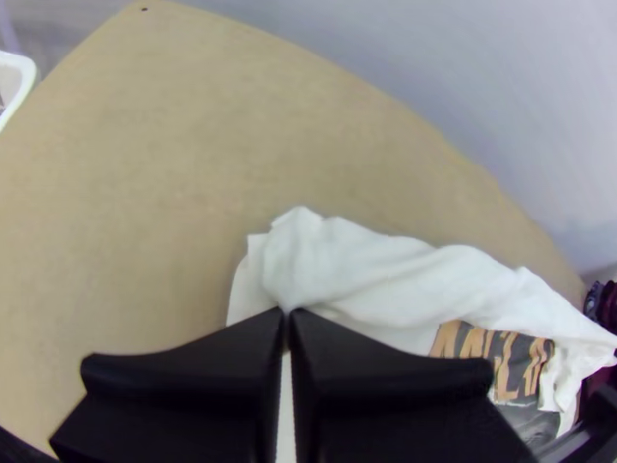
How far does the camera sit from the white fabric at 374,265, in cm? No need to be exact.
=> Around 14 cm
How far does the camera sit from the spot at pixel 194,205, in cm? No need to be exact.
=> Around 18 cm
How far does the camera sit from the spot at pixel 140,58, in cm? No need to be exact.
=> Around 19 cm
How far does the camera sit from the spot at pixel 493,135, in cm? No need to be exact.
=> Around 34 cm
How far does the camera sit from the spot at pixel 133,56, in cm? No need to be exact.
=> Around 19 cm
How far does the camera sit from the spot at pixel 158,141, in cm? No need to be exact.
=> Around 18 cm
